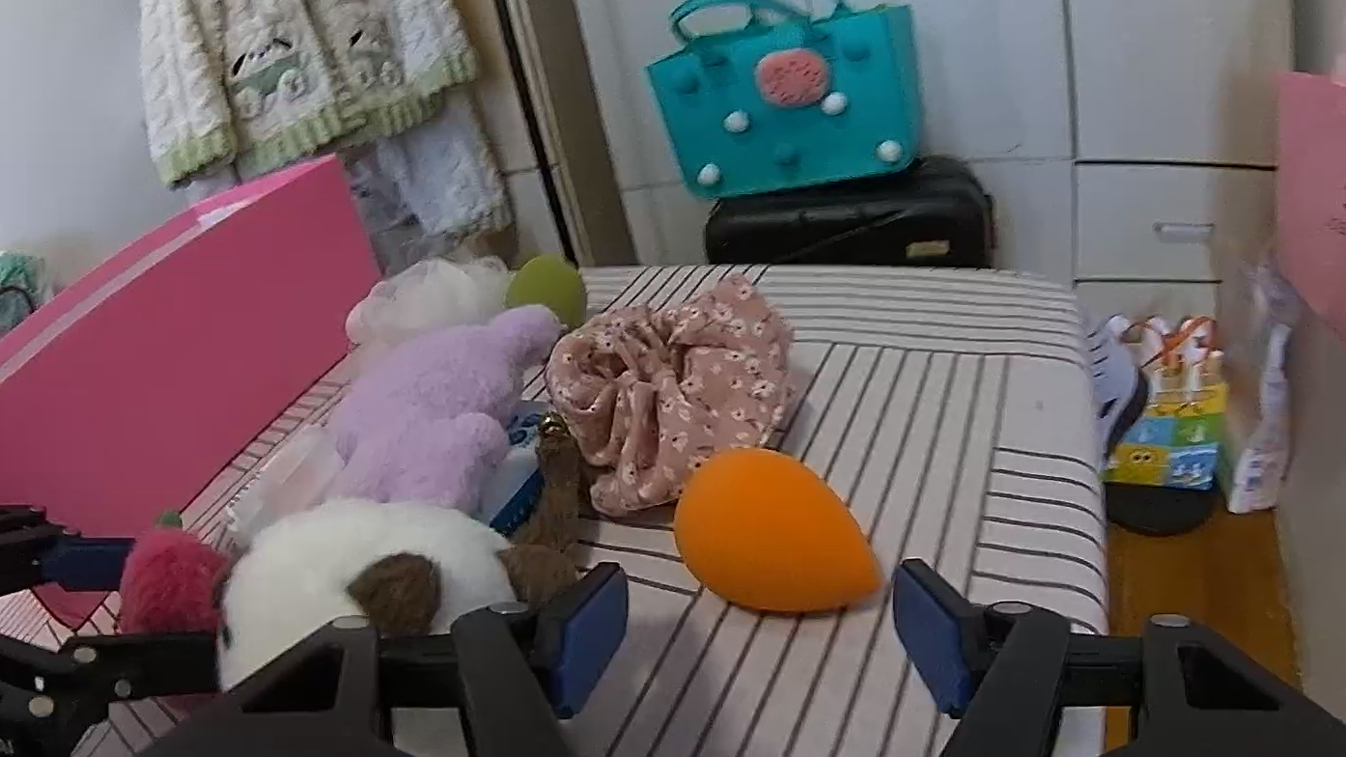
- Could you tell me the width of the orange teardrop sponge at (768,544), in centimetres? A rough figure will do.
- 5 cm
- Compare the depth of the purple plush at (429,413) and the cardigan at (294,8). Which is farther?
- the cardigan
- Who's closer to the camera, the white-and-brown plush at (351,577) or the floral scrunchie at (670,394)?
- the white-and-brown plush
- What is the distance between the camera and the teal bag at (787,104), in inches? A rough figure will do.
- 30 in
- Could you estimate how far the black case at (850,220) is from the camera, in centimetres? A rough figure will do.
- 81 cm
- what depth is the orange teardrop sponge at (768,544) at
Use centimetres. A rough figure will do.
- 17 cm
